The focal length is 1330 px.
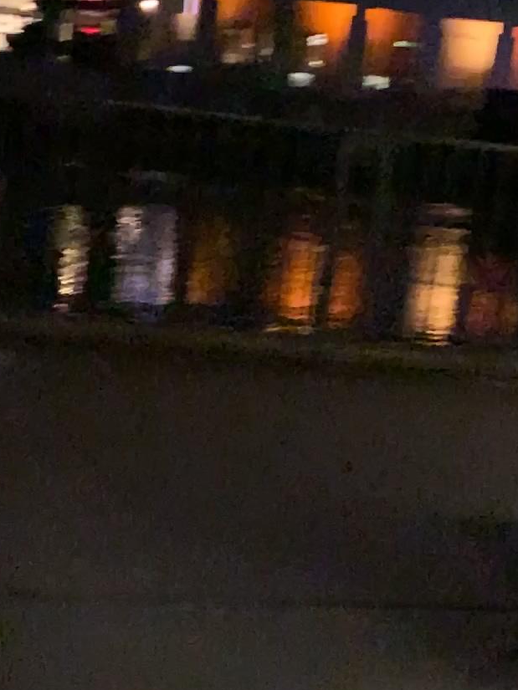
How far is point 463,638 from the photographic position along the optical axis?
3.33 meters

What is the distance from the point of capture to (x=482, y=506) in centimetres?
437

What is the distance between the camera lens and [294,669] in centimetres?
304

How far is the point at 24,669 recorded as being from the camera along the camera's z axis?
9.51ft

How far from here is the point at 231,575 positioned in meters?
3.56

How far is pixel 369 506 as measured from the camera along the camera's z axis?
4.26m
